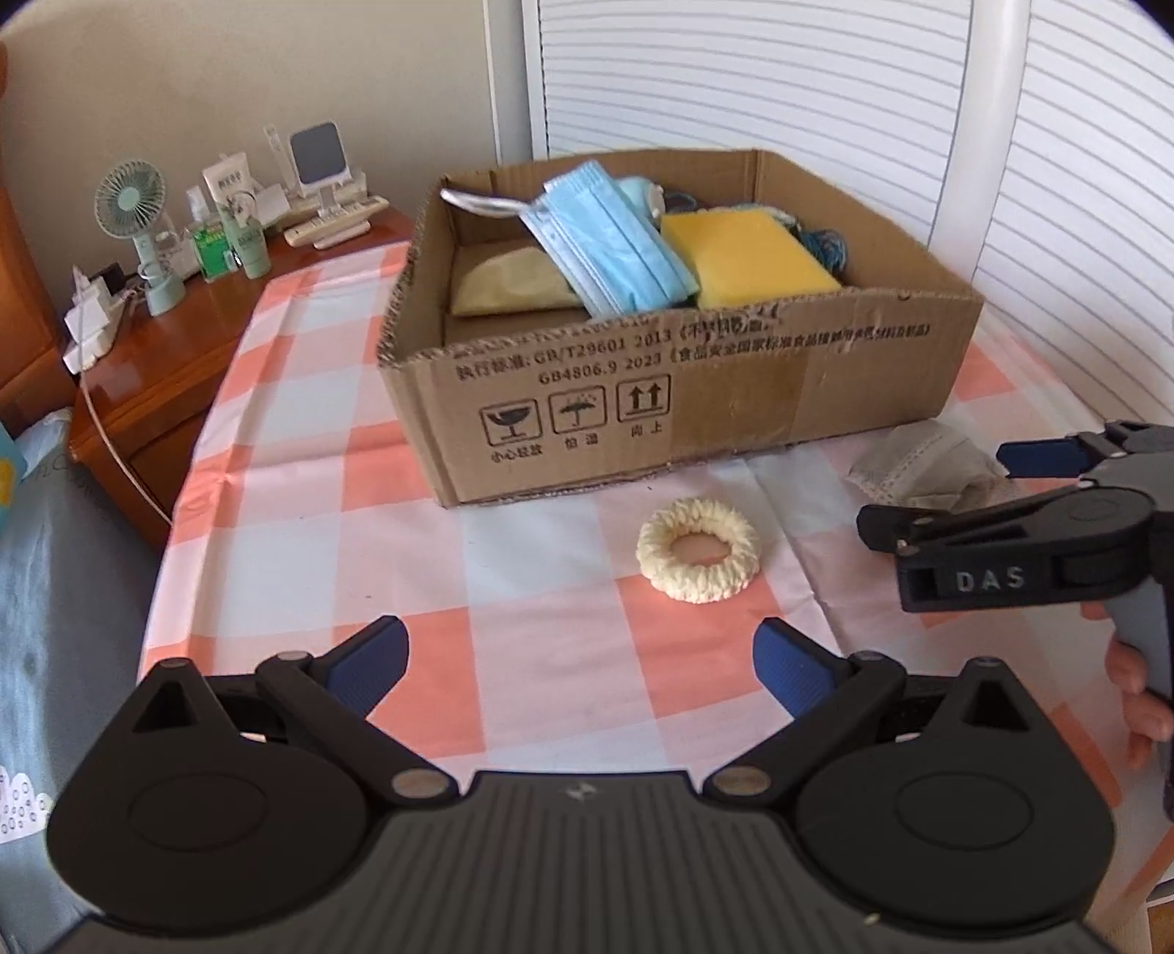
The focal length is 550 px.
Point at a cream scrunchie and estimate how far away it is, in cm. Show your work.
Location: (682, 581)
Edges: (636, 550), (758, 550)
Size in the image = 758 - 636 = 122 px
Actual size ≈ 4.4 cm
Depth = focal length × actual size / size in the image = 550 × 4.4 / 122 = 19.8 cm
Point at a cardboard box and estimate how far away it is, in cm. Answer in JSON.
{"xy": [511, 405], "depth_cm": 18.3}
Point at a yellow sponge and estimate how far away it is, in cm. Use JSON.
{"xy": [743, 260], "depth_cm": 25.3}
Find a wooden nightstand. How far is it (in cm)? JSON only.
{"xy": [152, 392], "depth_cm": 40.7}
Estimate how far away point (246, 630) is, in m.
0.185
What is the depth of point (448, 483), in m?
0.206
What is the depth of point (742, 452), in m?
0.225
